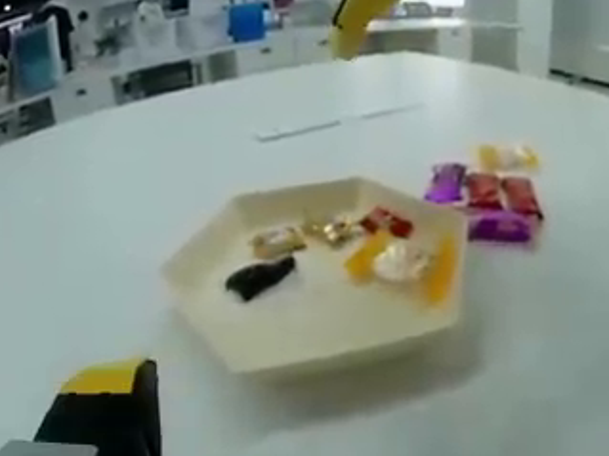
How far into the scene is the spot at (x=199, y=41), counting from the camera?
About 90.6 inches
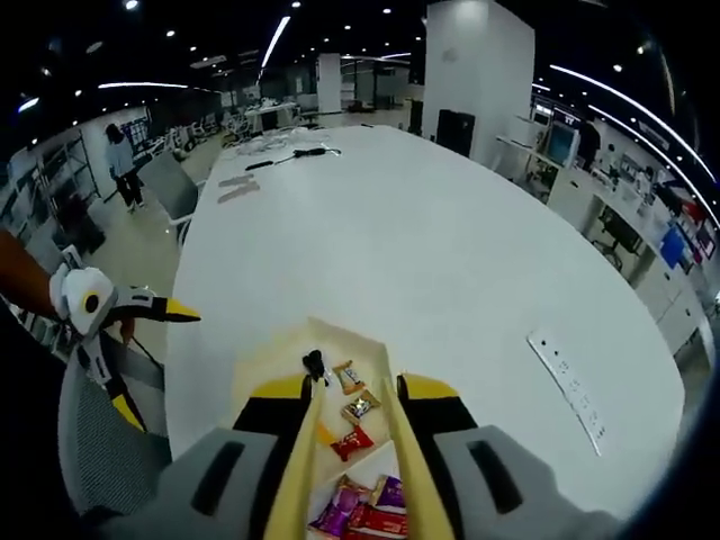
How far into the scene is the tray seen at (x=276, y=354), counting from the camera?
About 11.8 inches
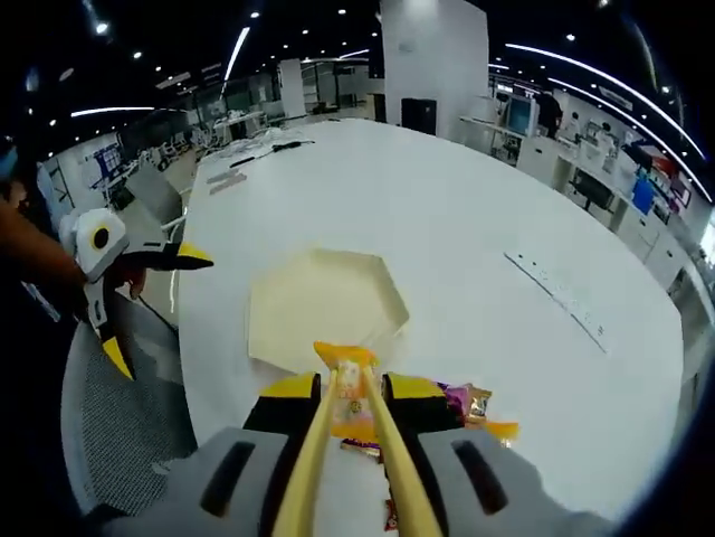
How far into the scene is the spot at (x=463, y=120), counting from the camera?
About 78.8 inches
